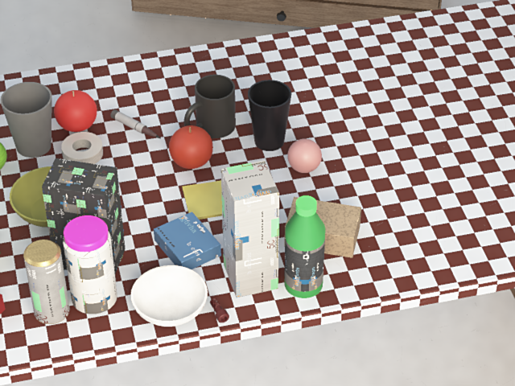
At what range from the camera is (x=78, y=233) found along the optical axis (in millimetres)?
1912

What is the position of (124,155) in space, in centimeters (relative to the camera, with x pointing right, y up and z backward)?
(-22.5, 6.3, -225.4)

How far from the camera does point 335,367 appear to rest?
9.588 ft

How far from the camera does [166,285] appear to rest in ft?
6.663

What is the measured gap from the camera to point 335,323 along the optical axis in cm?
301.1

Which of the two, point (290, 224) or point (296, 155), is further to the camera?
point (296, 155)

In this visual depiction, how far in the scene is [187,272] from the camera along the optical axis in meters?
2.023

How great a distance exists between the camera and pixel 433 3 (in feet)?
12.042

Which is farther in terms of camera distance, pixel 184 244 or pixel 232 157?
pixel 232 157

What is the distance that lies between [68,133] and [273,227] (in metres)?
0.521

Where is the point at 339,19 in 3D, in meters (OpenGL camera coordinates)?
(0.232, 0.488, -3.757)

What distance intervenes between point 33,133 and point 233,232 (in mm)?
459

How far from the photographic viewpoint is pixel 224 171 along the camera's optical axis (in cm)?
192.5

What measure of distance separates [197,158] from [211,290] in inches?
10.19

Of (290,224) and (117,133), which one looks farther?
(117,133)

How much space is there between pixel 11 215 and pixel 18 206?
0.025 meters

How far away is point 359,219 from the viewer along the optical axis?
2.097 meters
